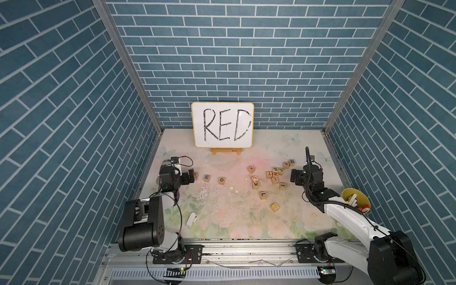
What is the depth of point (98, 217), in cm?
70.8
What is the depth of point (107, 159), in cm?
76.6
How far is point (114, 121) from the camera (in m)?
0.807
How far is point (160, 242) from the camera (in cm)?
45.3
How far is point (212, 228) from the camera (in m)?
0.824
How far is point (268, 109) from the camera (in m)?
1.138
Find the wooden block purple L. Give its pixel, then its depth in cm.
(263, 195), 90.1 cm
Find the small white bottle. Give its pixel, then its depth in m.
(193, 216), 0.818 m
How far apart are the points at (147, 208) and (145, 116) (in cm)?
75.8
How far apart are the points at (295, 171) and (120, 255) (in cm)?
85.8
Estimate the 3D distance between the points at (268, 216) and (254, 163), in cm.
31.9
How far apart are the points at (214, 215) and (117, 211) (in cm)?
45.6
